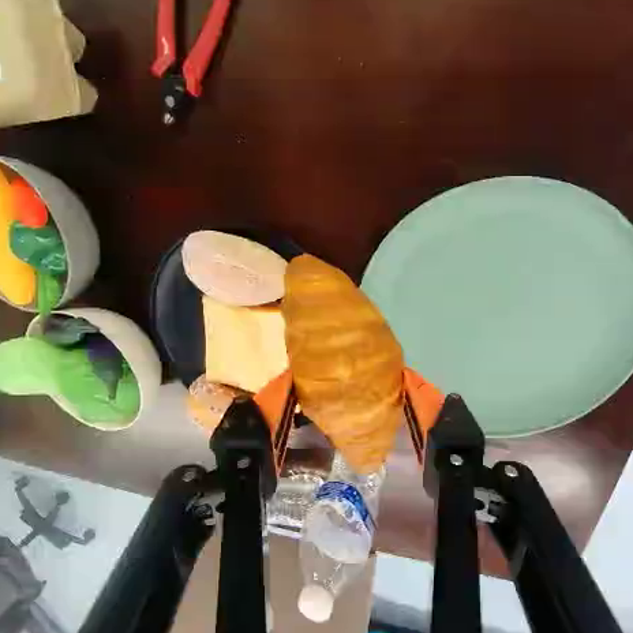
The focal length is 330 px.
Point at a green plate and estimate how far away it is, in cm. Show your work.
Position in the image: (513, 287)
Edges: (427, 202), (614, 389)
Size in the image = √((614 - 427)² + (389 - 202)²) = 264 px
Real size ≈ 24.4 cm
Depth = focal length × real size / size in the image = 330 × 24.4 / 264 = 30.5 cm
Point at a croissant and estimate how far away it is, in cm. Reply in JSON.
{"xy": [343, 348], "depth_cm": 16.5}
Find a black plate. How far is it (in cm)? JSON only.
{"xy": [176, 298], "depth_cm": 38.5}
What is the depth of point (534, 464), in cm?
37.0
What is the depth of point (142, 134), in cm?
32.5
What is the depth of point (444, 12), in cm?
23.7
